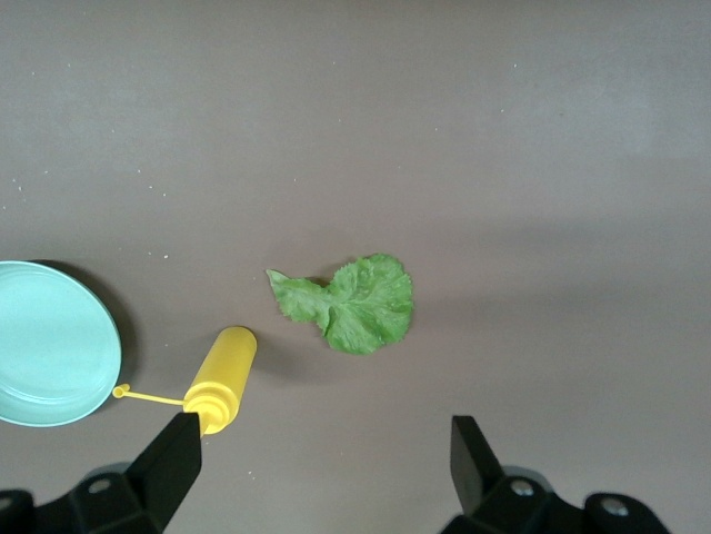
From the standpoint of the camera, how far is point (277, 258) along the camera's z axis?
48.4cm

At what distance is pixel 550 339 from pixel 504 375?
2.75 inches

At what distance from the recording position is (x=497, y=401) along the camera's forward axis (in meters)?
0.537

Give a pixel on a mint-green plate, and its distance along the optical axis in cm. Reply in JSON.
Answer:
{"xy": [50, 338], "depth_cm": 49.4}

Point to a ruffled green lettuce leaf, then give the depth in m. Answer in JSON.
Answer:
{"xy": [352, 303], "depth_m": 0.485}

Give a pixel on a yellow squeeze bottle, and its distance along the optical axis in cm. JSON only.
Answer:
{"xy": [222, 378], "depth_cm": 39.4}

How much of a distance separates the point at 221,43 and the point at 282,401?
1.323ft

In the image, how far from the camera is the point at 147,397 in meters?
0.433

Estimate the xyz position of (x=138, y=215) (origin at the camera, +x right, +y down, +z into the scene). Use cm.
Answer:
(-24.0, -5.8, 46.7)

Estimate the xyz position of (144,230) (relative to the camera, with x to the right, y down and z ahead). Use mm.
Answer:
(-235, -42, 471)

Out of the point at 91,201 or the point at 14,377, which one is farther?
the point at 14,377

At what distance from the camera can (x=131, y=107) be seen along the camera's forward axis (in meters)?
0.439

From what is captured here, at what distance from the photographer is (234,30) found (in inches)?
16.74

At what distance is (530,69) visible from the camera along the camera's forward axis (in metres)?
0.444

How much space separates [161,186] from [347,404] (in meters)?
0.332

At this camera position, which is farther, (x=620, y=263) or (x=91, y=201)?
(x=620, y=263)

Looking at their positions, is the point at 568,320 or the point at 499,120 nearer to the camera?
the point at 499,120

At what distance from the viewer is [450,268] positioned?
1.618 ft

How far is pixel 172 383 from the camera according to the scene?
0.518 m

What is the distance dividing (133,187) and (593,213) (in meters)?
0.509
